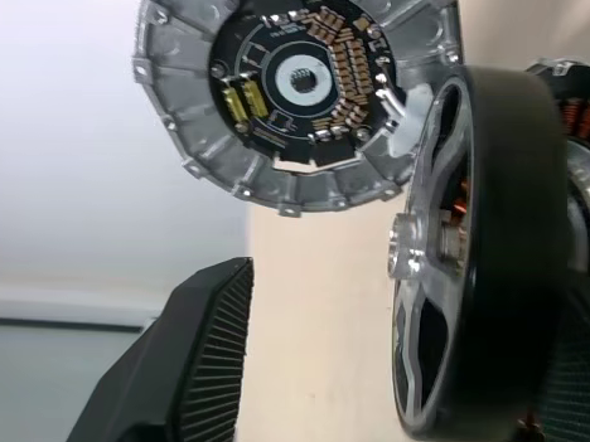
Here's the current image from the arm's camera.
Find the distance between point (269, 155) and point (189, 102). In millimetres, please.
Answer:
28mm
How far is point (196, 304) from me, looking through this camera (millimetres)?
Answer:
80mm
Find out if point (218, 119) is farther than 60mm from the camera
Answer:
Yes
